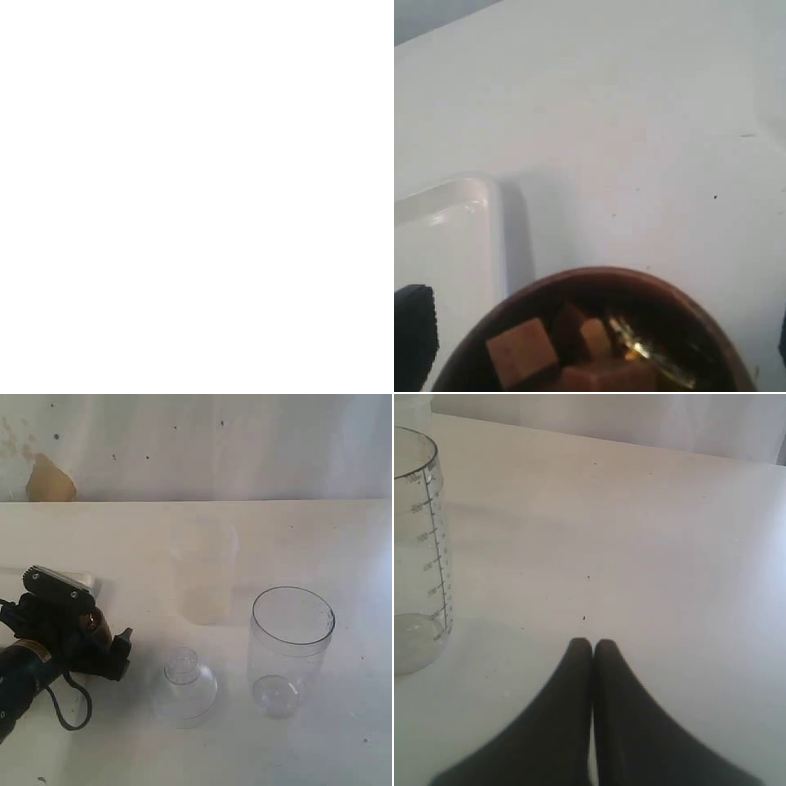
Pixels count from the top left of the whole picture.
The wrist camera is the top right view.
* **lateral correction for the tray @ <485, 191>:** 0.07 m left.
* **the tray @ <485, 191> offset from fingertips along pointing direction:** 0.13 m.
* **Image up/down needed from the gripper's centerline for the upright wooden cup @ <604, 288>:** Up.
